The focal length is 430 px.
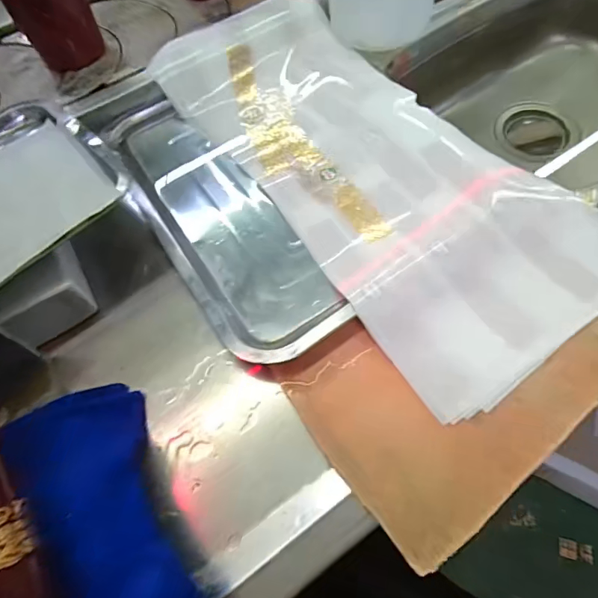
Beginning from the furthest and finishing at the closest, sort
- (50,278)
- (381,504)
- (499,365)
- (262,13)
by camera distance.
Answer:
(262,13) > (50,278) > (499,365) > (381,504)

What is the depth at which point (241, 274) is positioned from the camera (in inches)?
14.51

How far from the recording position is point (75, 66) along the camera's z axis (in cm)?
49.5

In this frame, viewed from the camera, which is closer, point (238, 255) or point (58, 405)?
point (58, 405)

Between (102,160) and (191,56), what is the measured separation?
0.193 metres

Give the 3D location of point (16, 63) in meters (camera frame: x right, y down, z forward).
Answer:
(-0.328, -0.273, 0.484)

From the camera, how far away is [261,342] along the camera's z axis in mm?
333

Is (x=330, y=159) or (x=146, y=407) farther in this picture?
(x=330, y=159)

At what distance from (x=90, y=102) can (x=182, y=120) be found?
0.326ft

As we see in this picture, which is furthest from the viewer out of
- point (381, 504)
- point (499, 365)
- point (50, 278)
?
point (50, 278)

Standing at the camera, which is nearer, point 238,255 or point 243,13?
point 238,255

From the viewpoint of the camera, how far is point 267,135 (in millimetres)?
444

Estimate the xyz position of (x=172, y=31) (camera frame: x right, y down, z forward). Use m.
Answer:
(-0.161, -0.341, 0.523)

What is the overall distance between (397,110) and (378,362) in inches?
10.50

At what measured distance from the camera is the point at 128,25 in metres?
0.527

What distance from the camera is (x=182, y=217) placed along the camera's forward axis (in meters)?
0.400

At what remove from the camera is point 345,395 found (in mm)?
306

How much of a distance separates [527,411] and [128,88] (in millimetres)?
485

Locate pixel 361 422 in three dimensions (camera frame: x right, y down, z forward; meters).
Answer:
(0.042, 0.081, 0.297)

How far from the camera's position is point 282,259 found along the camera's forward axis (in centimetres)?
37.5

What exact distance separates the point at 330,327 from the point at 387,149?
19.4 cm

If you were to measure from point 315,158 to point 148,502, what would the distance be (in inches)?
12.57

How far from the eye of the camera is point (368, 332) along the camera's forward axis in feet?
1.059
